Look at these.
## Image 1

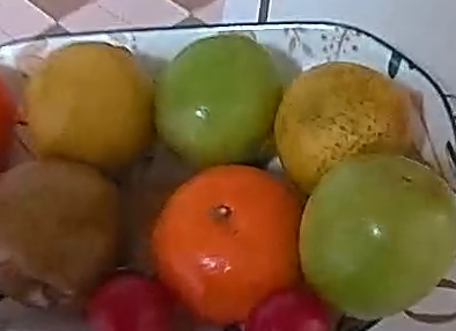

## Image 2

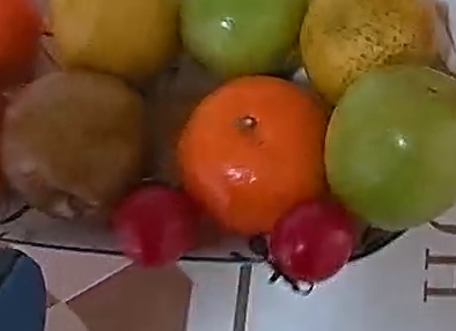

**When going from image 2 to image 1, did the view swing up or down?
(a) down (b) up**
b

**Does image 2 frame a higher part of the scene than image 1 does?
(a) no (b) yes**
a

